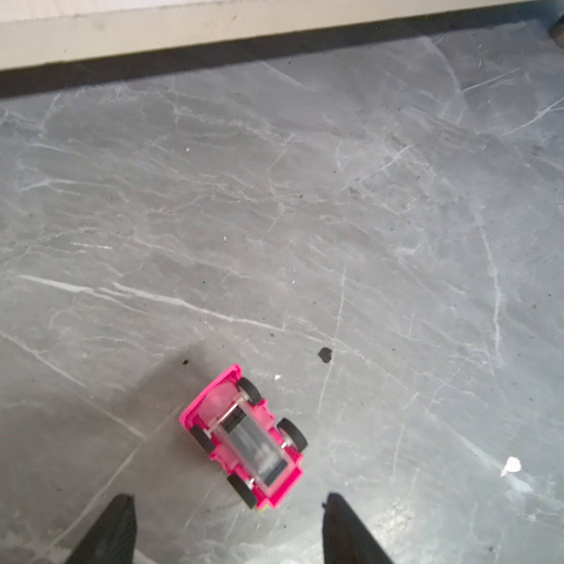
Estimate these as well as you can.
Question: I'm about to grab the pink car located at (258, 447). How wide is it?
Answer: 2.6cm

Question: Work out how long the pink car located at (258, 447) is.
Answer: 4.7cm

Question: Quick one: depth of the pink car located at (258, 447)?
Answer: 13.3cm

